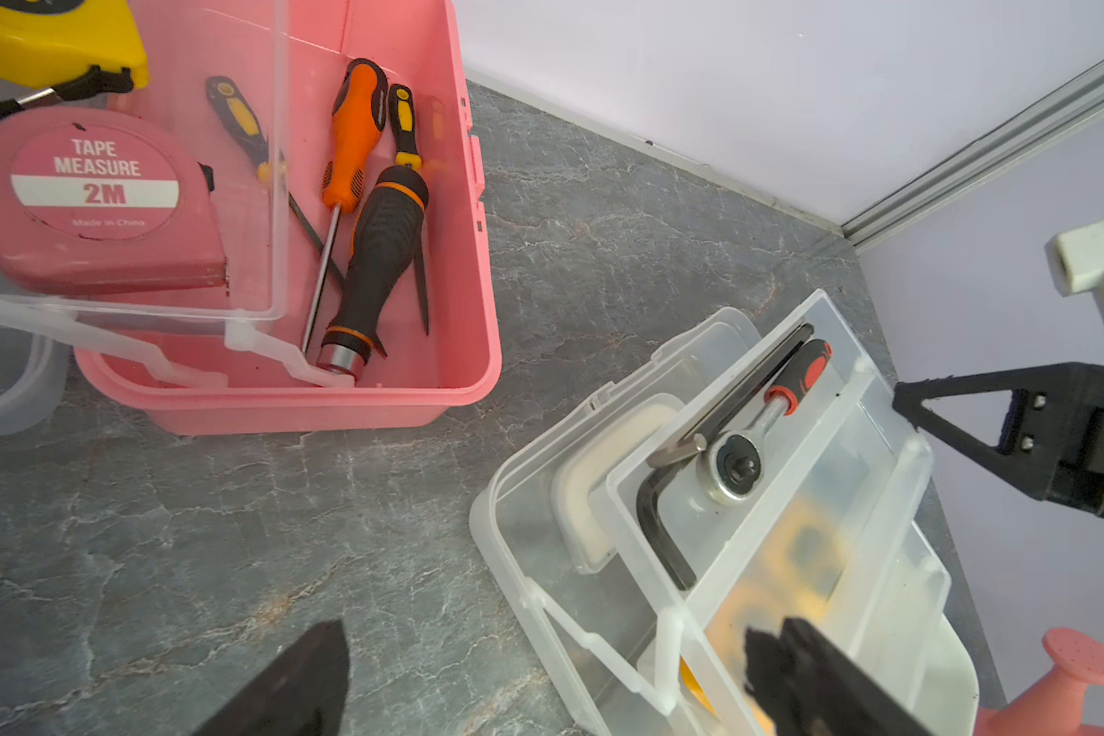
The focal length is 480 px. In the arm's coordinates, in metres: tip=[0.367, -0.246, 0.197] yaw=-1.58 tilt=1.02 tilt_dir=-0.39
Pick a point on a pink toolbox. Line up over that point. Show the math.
Pink toolbox: at (379, 13)
Spot straight below the gripper: (361, 635)
Error right in the image ≈ -0.054 m (as if seen from straight overhead; perspective puts the point's pixel right of the landing spot)
Error up in the image ≈ 0.345 m
Image right, in the arm's axes = (cos(yaw), sin(yaw)) = (cos(-1.58), sin(-1.58)) = (-0.009, -1.000)
Image up, in the arm's axes = (-sin(yaw), cos(yaw)) = (1.000, -0.009)
Move = error right × image right + error up × image up = -0.054 × (-0.009, -1.000) + 0.345 × (1.000, -0.009) = (0.345, 0.051) m
Target = tip + move = (0.367, -0.246) + (0.345, 0.051) = (0.712, -0.195) m
Length of the move = √(0.345² + 0.051²) = 0.349 m
Lined up to begin with (within 0.02 m)? 0.349 ≥ 0.02, so no
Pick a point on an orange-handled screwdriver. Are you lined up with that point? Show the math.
Orange-handled screwdriver: at (360, 103)
Spot straight below the gripper: (361, 635)
Error right in the image ≈ -0.054 m
Error up in the image ≈ 0.279 m
Image right, in the arm's axes = (cos(yaw), sin(yaw)) = (cos(-1.58), sin(-1.58)) = (-0.009, -1.000)
Image up, in the arm's axes = (-sin(yaw), cos(yaw)) = (1.000, -0.009)
Move = error right × image right + error up × image up = -0.054 × (-0.009, -1.000) + 0.279 × (1.000, -0.009) = (0.279, 0.051) m
Target = tip + move = (0.367, -0.246) + (0.279, 0.051) = (0.646, -0.195) m
Length of the move = √(0.279² + 0.051²) = 0.284 m
Lined up (within 0.02 m)? 0.284 ≥ 0.02, so no
